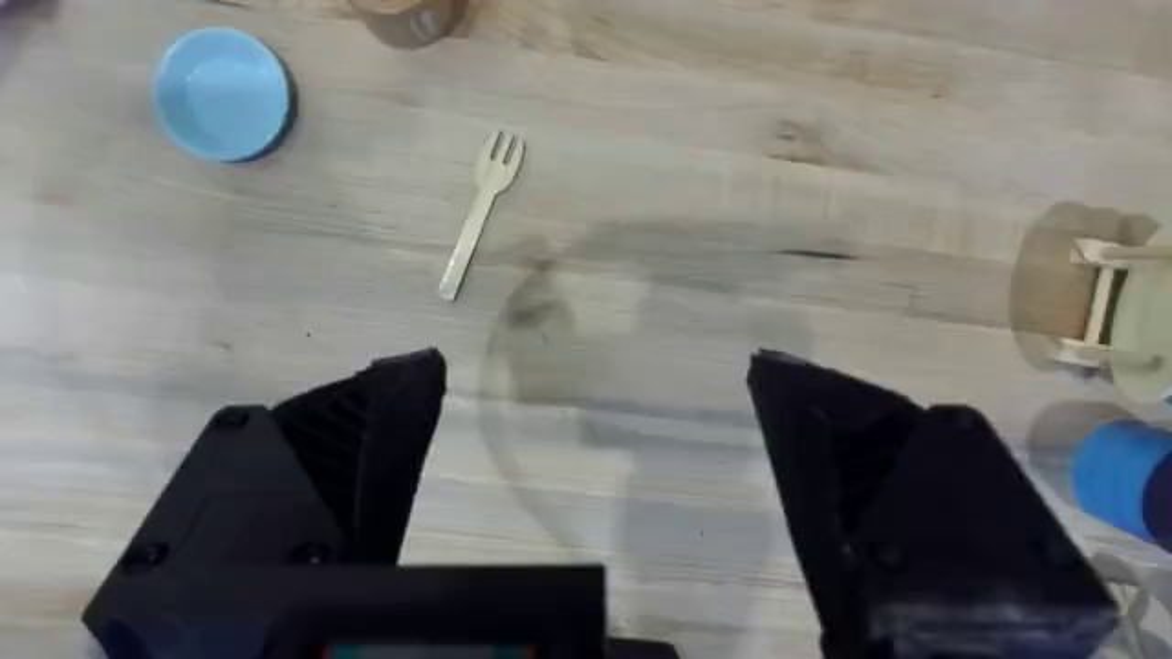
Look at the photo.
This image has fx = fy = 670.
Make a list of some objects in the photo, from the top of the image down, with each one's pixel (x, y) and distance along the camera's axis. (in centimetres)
- blue bowl: [220, 94], 41.1 cm
- wooden fork: [500, 156], 42.6 cm
- blue cup: [1121, 473], 43.4 cm

